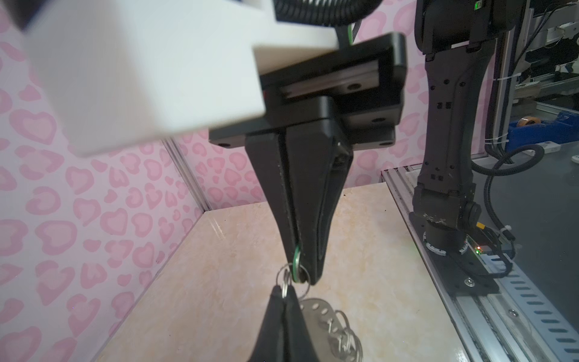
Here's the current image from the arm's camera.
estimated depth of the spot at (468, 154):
29.7 cm
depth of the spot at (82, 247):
49.1 cm
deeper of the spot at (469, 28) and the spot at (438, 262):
The spot at (438, 262)
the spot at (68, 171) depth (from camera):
49.1 cm
